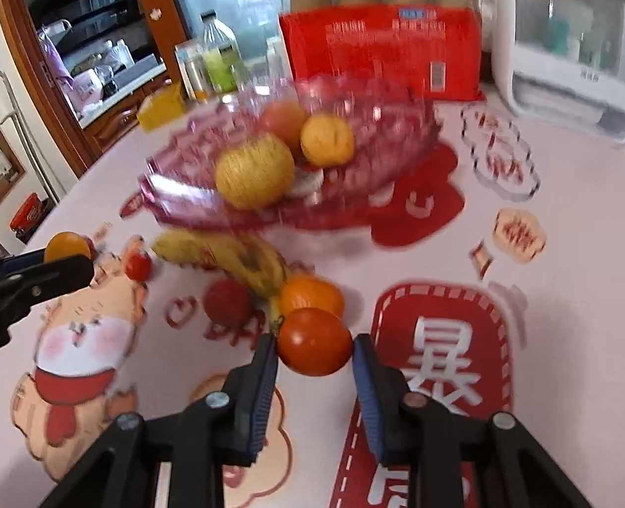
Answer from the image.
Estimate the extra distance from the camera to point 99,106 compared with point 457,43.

~737 mm.

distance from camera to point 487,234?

~218 mm.

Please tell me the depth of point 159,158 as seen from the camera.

~266 mm.

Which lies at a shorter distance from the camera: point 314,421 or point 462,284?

Point 314,421.

